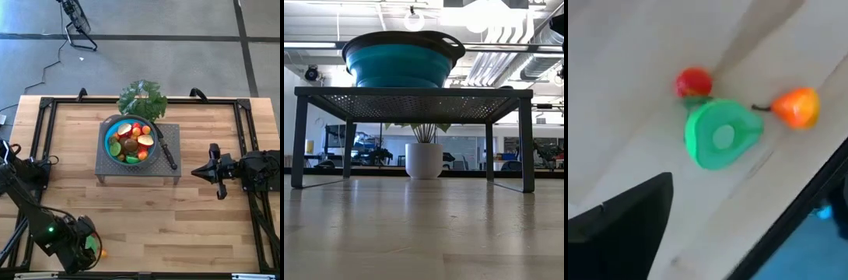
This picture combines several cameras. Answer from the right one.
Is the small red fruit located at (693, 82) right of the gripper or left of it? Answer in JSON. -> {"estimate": "left"}
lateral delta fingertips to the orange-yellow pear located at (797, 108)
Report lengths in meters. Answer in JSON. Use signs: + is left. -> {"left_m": -0.038}
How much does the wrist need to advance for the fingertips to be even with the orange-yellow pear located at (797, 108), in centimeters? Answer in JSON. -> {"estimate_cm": 9.8}
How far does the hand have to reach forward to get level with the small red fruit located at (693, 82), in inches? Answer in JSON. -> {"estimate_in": 3.8}
